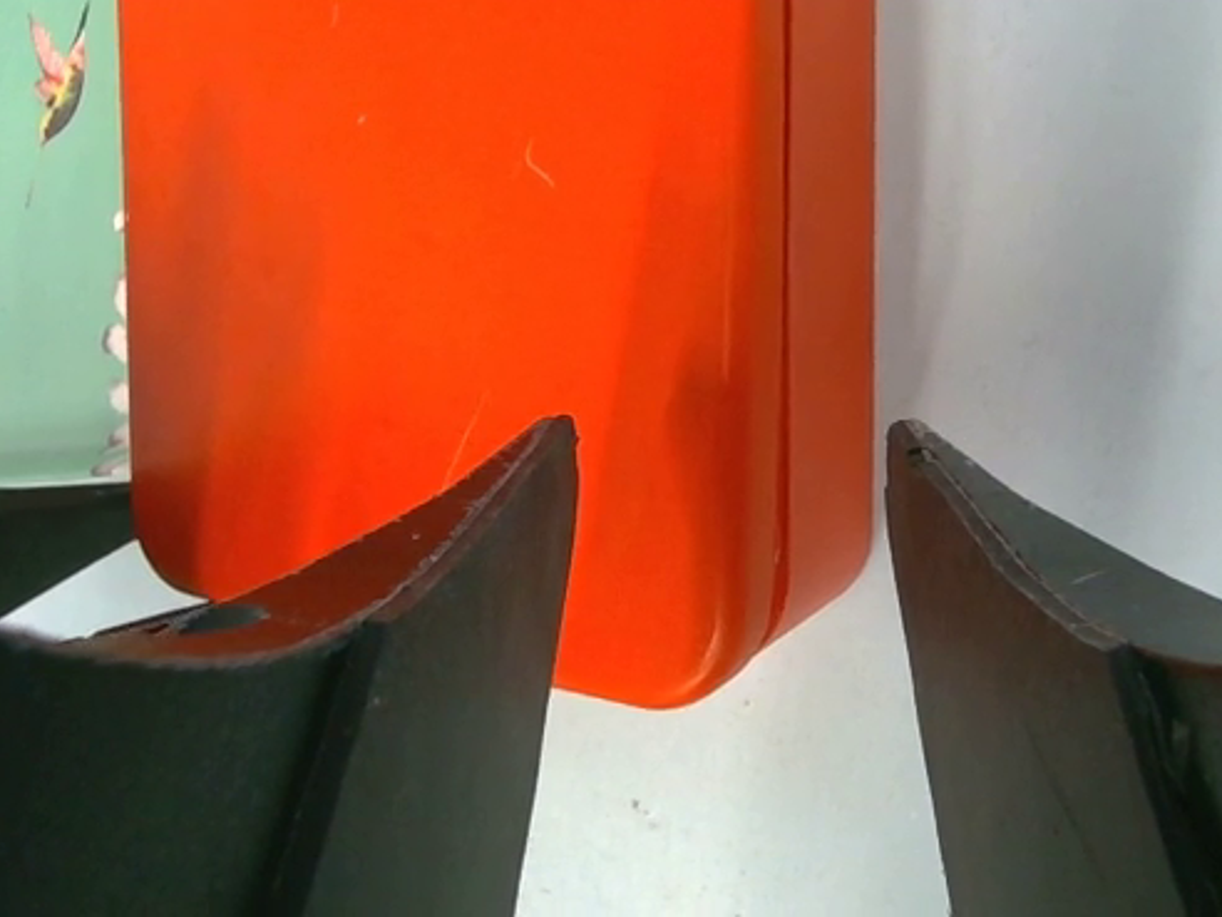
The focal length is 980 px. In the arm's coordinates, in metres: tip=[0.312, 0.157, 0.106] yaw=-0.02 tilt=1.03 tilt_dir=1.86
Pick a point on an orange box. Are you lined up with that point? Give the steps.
Orange box: at (502, 53)
Spot straight below the gripper: (901, 420)
Error right in the picture ≈ -0.057 m
Error up in the picture ≈ 0.074 m
Picture right, in the arm's axes = (cos(yaw), sin(yaw)) = (cos(-0.02), sin(-0.02)) = (1.000, -0.020)
Picture up, in the arm's axes = (-sin(yaw), cos(yaw)) = (0.020, 1.000)
Move = error right × picture right + error up × picture up = -0.057 × (1.000, -0.020) + 0.074 × (0.020, 1.000) = (-0.056, 0.075) m
Target = tip + move = (0.312, 0.157) + (-0.056, 0.075) = (0.256, 0.232) m
Length of the move = √((-0.056)² + 0.075²) = 0.094 m
Lined up (within 0.02 m)? 0.094 ≥ 0.02, so no
